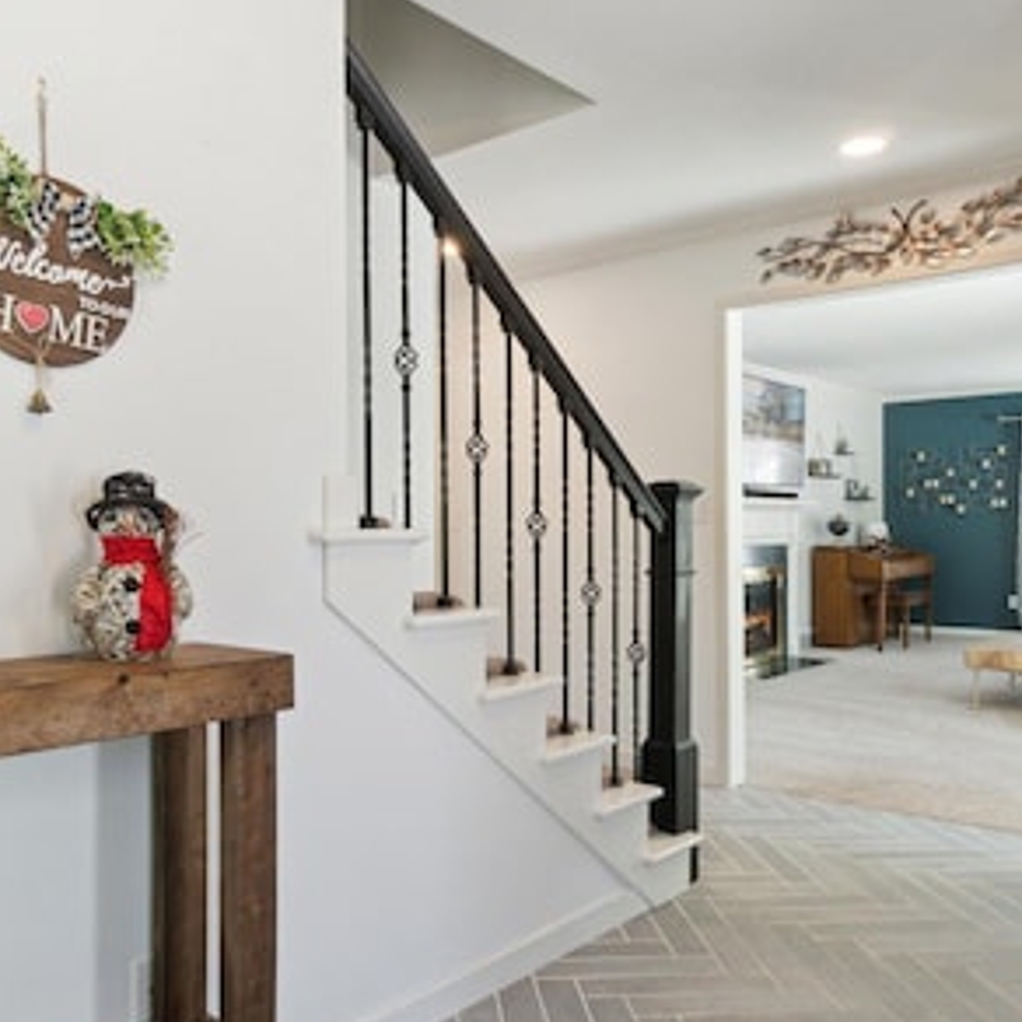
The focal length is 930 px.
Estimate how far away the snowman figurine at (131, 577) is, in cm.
154.6
